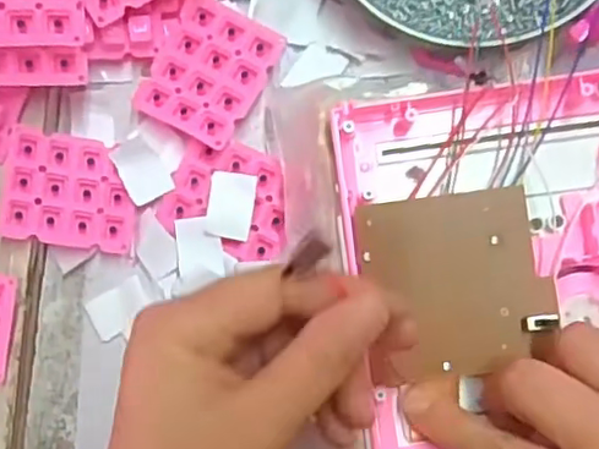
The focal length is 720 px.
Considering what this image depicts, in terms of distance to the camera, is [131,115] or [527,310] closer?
[527,310]

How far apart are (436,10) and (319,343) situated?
18.2cm

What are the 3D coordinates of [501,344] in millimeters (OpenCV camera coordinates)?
(80, 48, 291)

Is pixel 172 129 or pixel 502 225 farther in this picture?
pixel 172 129

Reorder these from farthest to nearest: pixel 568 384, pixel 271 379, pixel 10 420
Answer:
pixel 10 420
pixel 568 384
pixel 271 379

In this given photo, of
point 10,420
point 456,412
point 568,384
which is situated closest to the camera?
point 568,384

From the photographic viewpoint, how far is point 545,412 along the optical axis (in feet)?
0.81

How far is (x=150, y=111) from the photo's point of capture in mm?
331

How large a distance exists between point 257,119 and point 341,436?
15.7cm

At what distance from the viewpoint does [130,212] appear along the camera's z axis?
1.089 ft

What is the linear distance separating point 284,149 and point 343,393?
4.56 inches

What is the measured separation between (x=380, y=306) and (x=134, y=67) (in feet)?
0.61

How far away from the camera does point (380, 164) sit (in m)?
0.30

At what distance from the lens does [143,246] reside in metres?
0.33

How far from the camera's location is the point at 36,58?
0.31 meters

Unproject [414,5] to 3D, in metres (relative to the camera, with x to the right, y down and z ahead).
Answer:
(0.051, -0.098, 0.339)

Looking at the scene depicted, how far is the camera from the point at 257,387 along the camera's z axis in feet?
0.73

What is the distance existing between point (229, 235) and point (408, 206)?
8.1cm

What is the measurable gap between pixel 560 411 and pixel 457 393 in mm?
56

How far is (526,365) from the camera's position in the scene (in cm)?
25.9

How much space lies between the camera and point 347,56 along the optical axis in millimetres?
342

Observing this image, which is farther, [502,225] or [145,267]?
[145,267]

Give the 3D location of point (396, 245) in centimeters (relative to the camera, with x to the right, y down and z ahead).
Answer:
(3.9, 0.9, 29.8)
